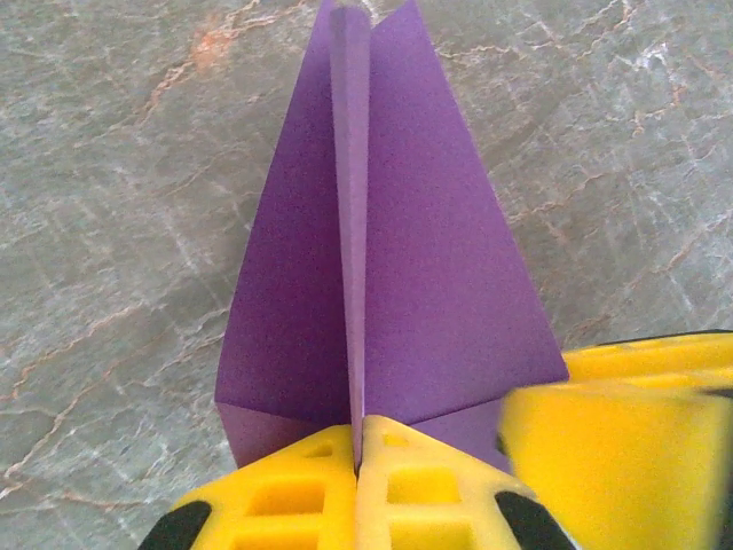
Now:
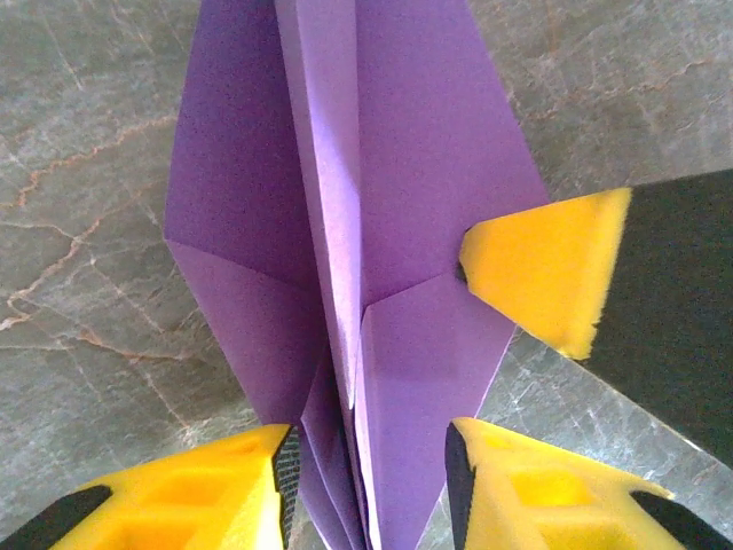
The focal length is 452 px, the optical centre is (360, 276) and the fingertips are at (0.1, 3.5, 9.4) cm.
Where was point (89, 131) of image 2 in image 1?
[66, 329]
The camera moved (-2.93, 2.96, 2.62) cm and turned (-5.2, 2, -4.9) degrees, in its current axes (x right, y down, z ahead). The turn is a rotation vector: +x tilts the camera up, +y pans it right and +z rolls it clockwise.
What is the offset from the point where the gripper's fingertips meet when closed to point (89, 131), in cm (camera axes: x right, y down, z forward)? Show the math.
Same point in image 1: (66, 329)
Lens distortion: small
Without the rotation = (66, 329) rotated by (5.2, -2, 4.9) degrees = (42, 262)
Disparity in y = 262 - 131 = 131 px
Pixels from centre = 262 - 276 = -14 px
Depth = (focal length · move down - pixels from centre · move ahead) / disparity = (452 · 2.96 - (-14) · 2.62) / 131 = (1337.92 - (-36.68)) / 131 = 1374.6 / 131 = 10.5 cm
Right of the camera = (x - centre x) · depth / focal length = (89 - 360) · 10.5 / 452 = -6.3 cm
Down from the camera = (y - centre y) · depth / focal length = (131 - 276) · 10.5 / 452 = -3.4 cm
From the fingertips = (right, down, depth) - fingertips = (-6.3, -3.4, 10.5) - (0.1, 3.5, 9.4) = (-6.4, -6.9, 1.1) cm
Between the fingers? no
